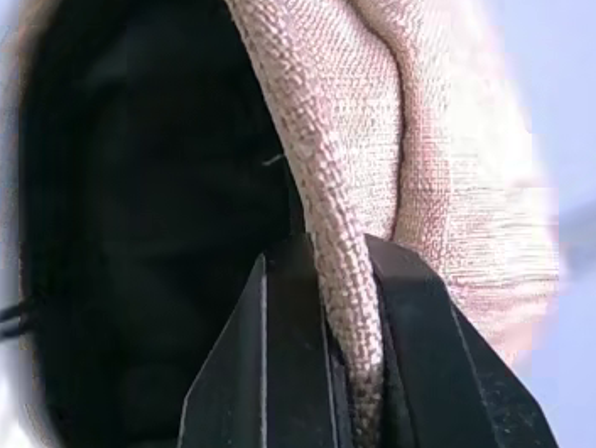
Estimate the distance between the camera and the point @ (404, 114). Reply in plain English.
Around 11.6cm.
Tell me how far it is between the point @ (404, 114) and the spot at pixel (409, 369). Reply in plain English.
Around 5.9cm, point to point.
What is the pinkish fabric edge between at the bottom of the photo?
the black gripper fingers
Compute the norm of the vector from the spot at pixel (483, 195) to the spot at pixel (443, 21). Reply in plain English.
They're about 3.1cm apart.
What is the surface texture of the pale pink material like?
coarse and woven
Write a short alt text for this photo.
Black gripper holding the edge of a pinkish fabric item
